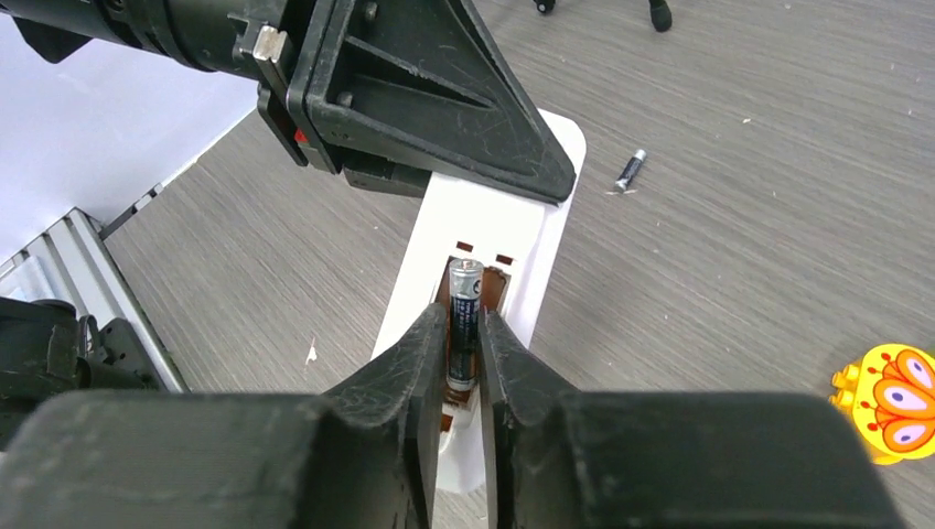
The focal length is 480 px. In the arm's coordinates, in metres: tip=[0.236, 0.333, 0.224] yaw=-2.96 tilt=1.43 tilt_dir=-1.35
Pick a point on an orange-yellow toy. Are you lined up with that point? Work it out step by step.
Orange-yellow toy: at (884, 397)
Spot straight below the gripper: (460, 319)
Offset right in the image ≈ 0.191 m
Offset up in the image ≈ 0.011 m, ignoring height (the point only appears below the landing spot because of the viewpoint)
Image right, in the arm's axes = (cos(yaw), sin(yaw)) = (cos(-2.96), sin(-2.96)) = (-0.984, -0.181)
Image up, in the arm's axes = (-sin(yaw), cos(yaw)) = (0.181, -0.984)
Move = offset right × image right + offset up × image up = 0.191 × (-0.984, -0.181) + 0.011 × (0.181, -0.984) = (-0.186, -0.045) m
Goal = tip + move = (0.236, 0.333) + (-0.186, -0.045) = (0.050, 0.288) m
Distance to move = √((-0.186)² + (-0.045)²) = 0.191 m
Lined up (within 0.02 m)? 0.191 ≥ 0.02, so no
